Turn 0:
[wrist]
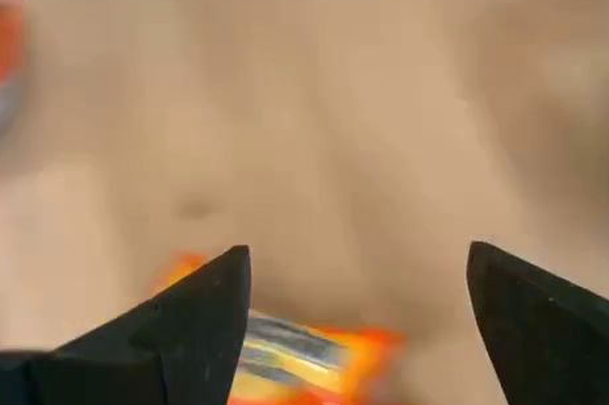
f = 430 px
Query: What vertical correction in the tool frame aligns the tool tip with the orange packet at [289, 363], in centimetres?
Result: Should be 8.3 centimeters down.
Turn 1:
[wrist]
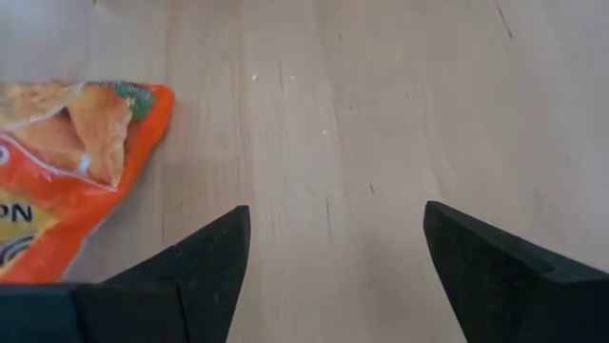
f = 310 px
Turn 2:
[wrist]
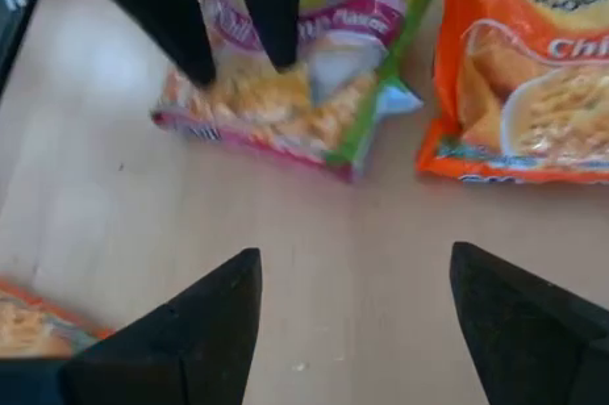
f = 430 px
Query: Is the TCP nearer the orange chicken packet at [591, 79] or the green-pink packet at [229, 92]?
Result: closer: the orange chicken packet
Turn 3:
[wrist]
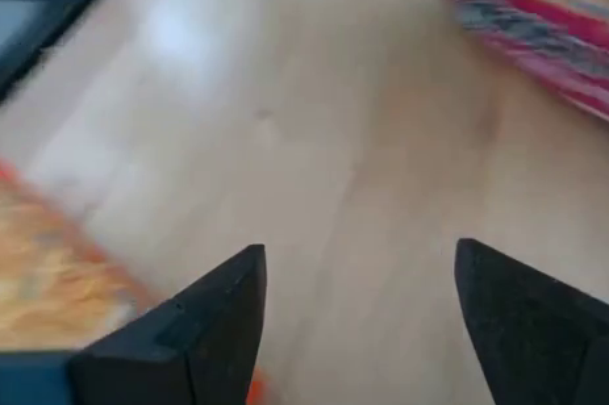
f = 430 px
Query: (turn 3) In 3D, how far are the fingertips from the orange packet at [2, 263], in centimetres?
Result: roughly 9.7 centimeters
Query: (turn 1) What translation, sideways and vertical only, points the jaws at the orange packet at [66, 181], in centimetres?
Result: Slide 11.0 centimeters to the left and 0.7 centimeters up.
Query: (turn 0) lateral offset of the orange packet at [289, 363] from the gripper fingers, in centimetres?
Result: It comes to 2.3 centimeters to the left.
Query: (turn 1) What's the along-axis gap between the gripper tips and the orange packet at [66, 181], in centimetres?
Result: The orange packet at [66, 181] is 2.3 centimeters ahead.
